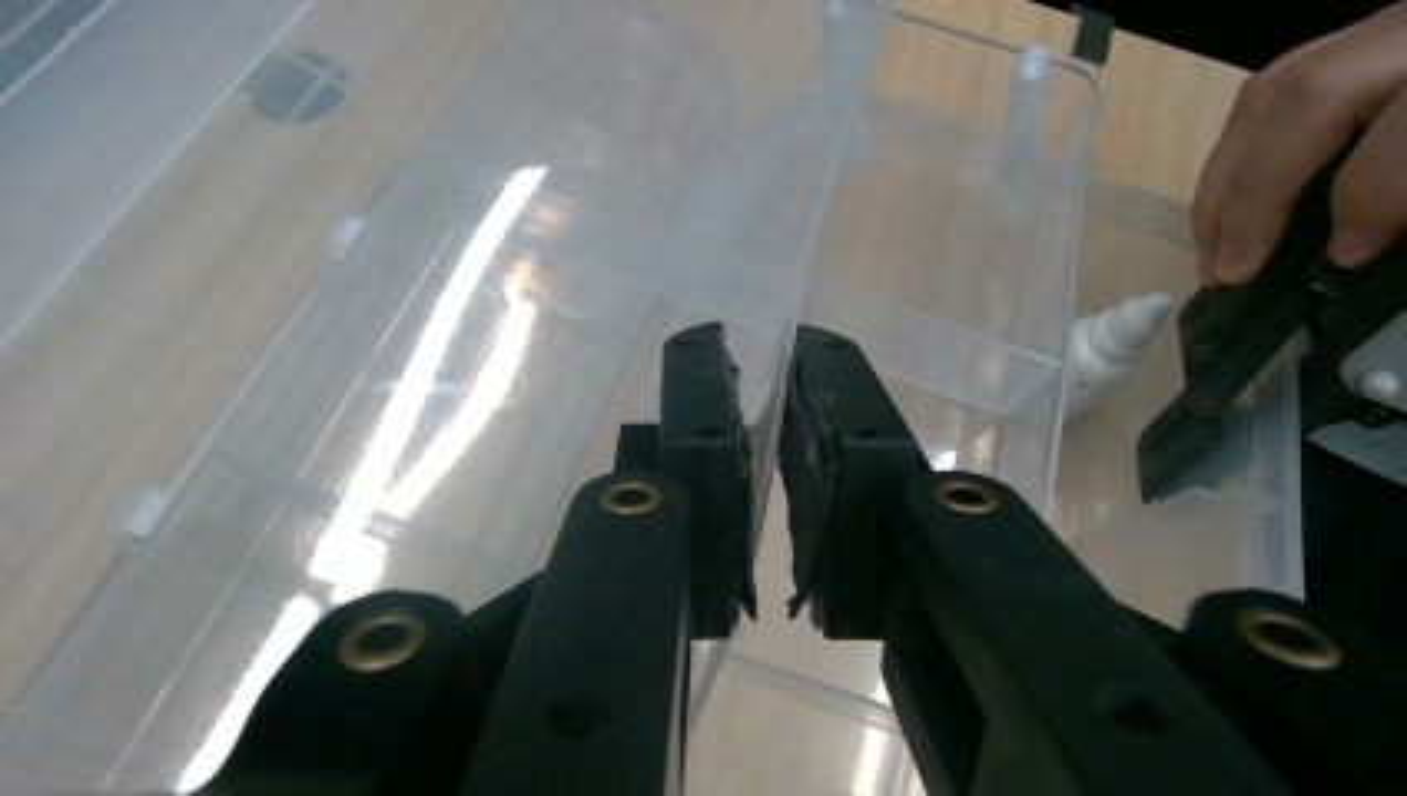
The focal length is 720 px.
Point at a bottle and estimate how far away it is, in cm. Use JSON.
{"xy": [1110, 336], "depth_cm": 26.9}
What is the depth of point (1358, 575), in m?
0.34
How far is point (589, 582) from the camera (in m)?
0.06
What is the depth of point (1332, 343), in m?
0.20
